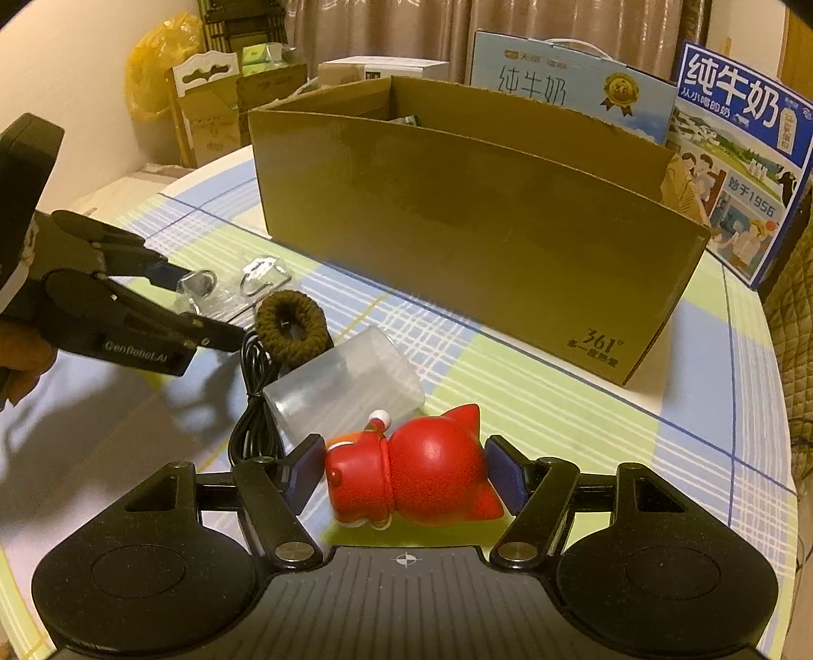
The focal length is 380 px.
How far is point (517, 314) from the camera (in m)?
0.247
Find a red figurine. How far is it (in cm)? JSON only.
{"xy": [427, 473], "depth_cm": 11.9}
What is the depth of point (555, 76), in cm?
36.7
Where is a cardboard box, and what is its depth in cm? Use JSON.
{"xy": [537, 221], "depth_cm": 19.4}
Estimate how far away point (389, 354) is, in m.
0.212
